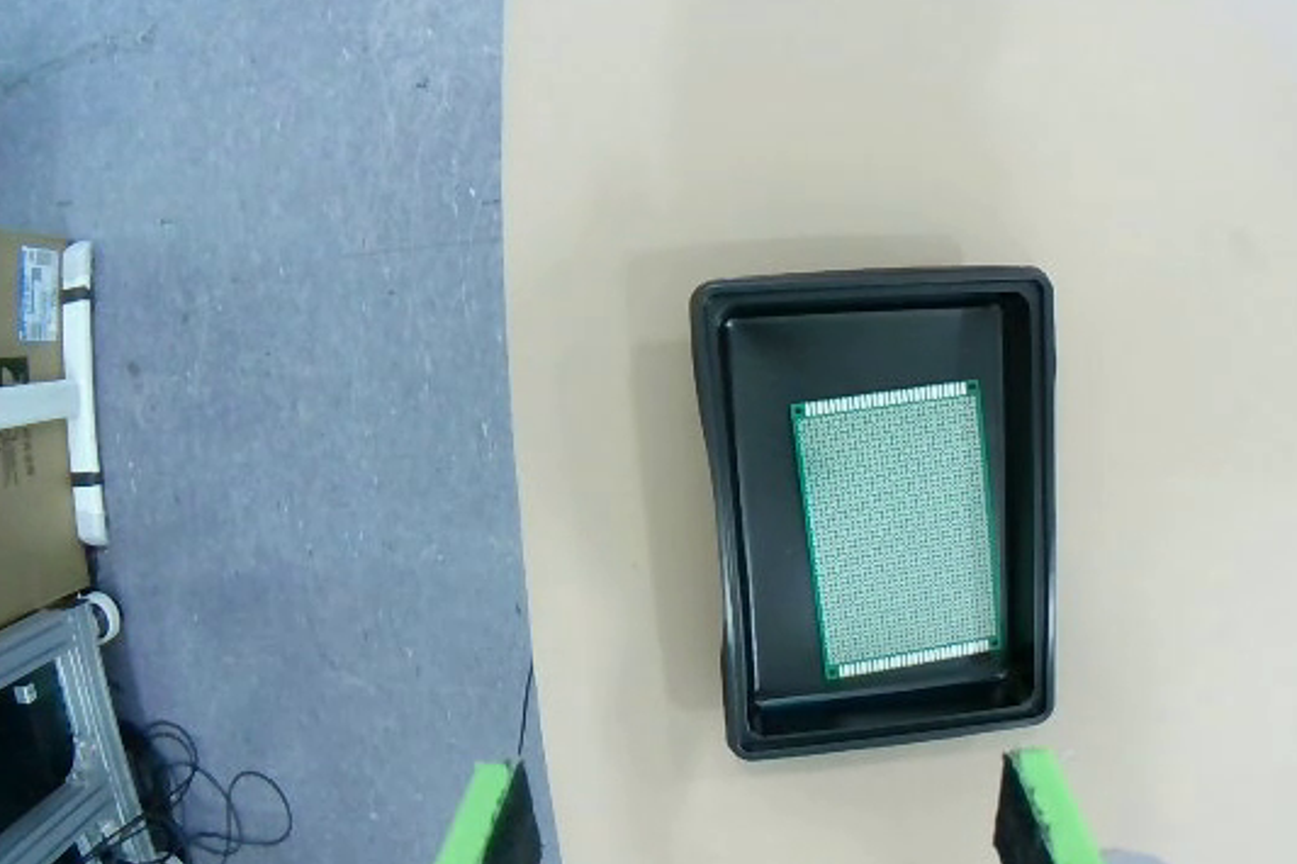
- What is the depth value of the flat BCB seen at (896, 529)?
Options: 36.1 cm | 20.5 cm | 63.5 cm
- 36.1 cm
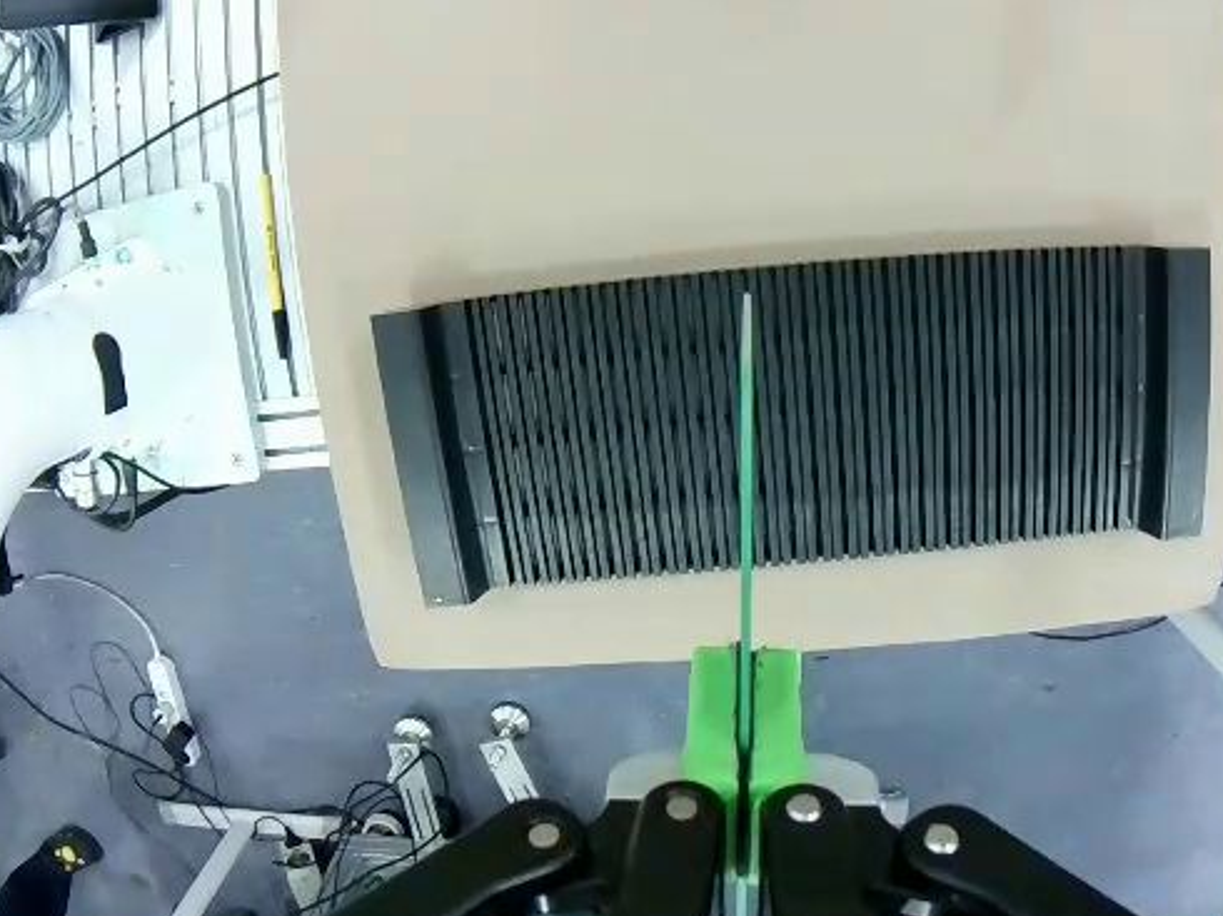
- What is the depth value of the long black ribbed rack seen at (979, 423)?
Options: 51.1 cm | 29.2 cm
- 51.1 cm
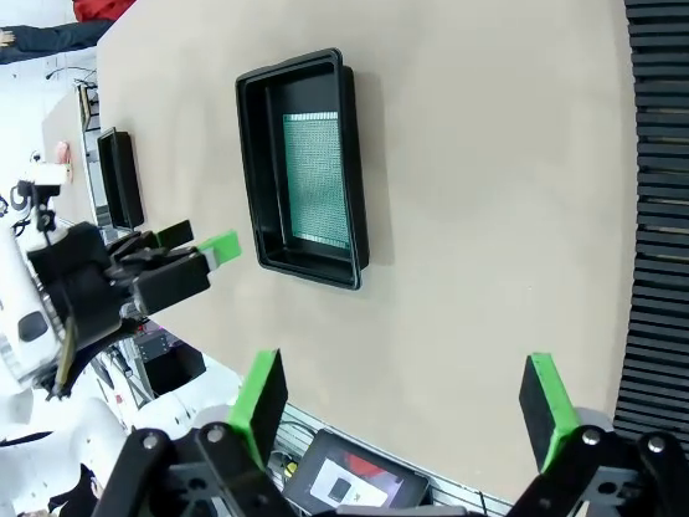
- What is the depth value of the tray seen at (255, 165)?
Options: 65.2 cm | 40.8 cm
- 40.8 cm
